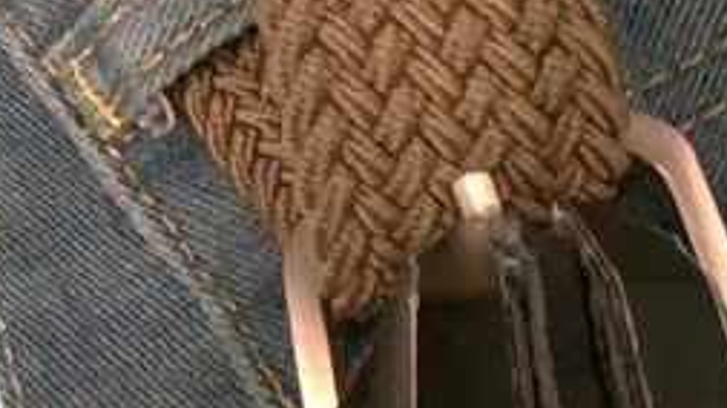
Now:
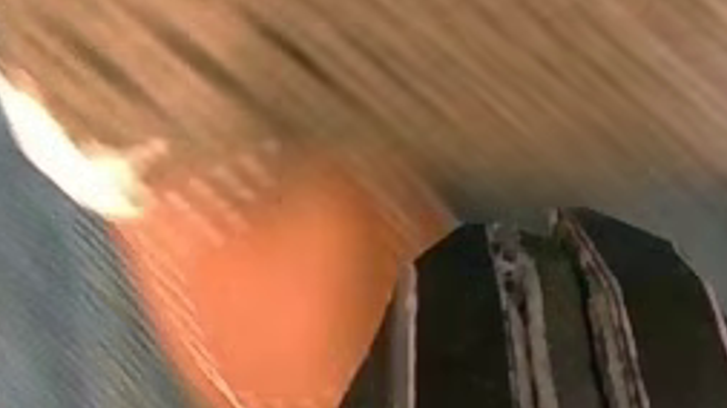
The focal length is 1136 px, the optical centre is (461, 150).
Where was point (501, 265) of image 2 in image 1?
on the gripper
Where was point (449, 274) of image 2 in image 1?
on the gripper
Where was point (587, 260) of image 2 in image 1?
on the gripper
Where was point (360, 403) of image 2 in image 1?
on the gripper
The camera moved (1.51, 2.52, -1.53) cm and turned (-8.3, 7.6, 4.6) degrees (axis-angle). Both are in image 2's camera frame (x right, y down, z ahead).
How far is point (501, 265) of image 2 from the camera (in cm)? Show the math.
Same point in image 1: it moves with the camera, so can't triangulate
Depth ≈ 7.8 cm
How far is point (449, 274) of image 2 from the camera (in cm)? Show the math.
Same point in image 1: it moves with the camera, so can't triangulate
Depth ≈ 7.7 cm
